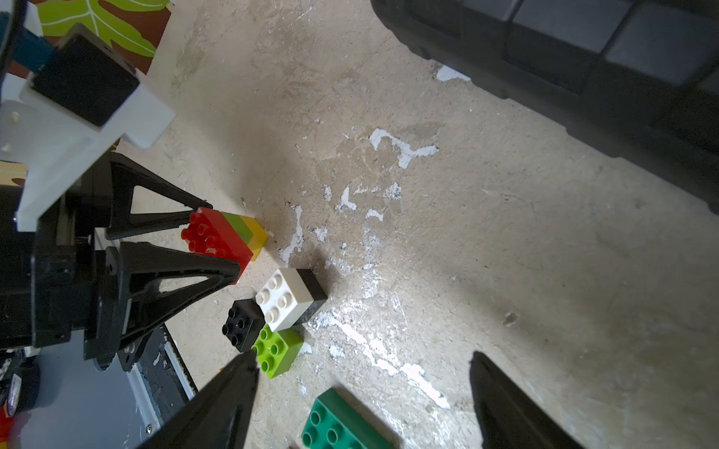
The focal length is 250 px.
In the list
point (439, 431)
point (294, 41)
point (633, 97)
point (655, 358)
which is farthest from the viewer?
point (294, 41)

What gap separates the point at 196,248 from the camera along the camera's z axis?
211 mm

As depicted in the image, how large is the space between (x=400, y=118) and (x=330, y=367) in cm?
19.8

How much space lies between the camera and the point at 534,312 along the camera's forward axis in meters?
0.148

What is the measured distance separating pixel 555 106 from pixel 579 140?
42 mm

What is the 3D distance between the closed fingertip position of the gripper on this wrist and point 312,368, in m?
0.140

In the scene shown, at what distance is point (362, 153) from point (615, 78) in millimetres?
156

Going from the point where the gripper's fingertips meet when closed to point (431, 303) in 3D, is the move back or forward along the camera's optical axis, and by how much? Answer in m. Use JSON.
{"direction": "forward", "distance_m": 0.080}

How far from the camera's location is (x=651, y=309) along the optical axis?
126 millimetres

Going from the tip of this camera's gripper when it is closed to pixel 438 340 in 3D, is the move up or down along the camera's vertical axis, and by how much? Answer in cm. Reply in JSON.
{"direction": "down", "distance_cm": 2.3}

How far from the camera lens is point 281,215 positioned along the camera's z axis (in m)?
0.257

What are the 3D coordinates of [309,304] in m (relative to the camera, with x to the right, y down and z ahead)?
(-0.038, 0.059, 0.196)

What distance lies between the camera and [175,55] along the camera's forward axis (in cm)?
43.2

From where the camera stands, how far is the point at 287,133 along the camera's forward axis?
0.270m

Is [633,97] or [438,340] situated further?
[438,340]

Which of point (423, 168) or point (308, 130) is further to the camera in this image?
point (308, 130)

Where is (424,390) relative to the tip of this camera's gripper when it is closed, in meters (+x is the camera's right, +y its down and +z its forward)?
(0.044, 0.054, 0.074)

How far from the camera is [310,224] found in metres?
0.237

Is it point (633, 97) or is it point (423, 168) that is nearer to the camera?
point (633, 97)

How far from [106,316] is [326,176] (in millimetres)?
170

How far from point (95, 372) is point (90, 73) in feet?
1.588

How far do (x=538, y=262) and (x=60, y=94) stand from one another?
0.828 feet

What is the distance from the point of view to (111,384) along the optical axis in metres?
0.362

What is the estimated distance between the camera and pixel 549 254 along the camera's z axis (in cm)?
14.8

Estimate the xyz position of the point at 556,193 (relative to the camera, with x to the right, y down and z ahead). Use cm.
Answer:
(11.9, -1.6, 15.1)

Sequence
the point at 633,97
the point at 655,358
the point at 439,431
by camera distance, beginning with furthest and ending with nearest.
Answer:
1. the point at 439,431
2. the point at 655,358
3. the point at 633,97

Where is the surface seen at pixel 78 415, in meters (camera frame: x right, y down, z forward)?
(-0.435, 0.279, 0.392)
